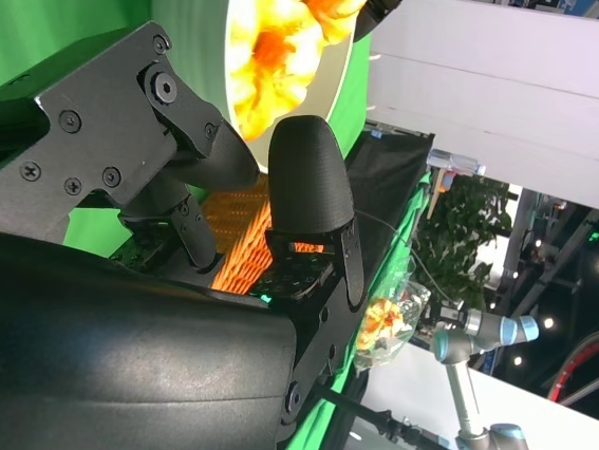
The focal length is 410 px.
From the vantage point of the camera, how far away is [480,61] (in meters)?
2.27

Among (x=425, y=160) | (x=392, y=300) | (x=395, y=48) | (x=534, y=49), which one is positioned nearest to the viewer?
(x=392, y=300)

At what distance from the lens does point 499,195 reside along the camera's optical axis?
4.51m

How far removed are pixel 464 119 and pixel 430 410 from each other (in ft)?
5.64

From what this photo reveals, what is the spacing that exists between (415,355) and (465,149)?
1.45m

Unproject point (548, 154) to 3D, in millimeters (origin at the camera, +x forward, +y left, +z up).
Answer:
(2438, -1495, 421)

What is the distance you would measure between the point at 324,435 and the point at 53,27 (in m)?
1.06

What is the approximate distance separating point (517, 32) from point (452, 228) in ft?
9.02

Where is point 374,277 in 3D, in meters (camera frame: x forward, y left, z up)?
(1.047, -0.191, -0.134)

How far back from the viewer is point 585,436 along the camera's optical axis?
1675 millimetres

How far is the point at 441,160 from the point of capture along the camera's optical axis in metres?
1.27

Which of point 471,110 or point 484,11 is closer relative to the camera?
point 484,11

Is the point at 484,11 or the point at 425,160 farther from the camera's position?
the point at 484,11

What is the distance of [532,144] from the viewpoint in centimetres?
244.3

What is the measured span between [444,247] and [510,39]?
2.74 meters

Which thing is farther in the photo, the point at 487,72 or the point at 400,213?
the point at 487,72

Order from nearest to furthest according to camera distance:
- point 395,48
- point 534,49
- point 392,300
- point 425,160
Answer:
point 392,300, point 425,160, point 534,49, point 395,48

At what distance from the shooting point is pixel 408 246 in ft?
3.97

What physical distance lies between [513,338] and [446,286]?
3.30 metres

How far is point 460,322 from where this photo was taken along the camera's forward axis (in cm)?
118.2

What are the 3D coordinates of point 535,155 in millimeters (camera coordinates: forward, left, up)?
(2485, -1438, 422)

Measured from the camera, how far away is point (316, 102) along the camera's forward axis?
1.329ft

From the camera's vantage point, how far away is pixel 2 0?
0.632 feet
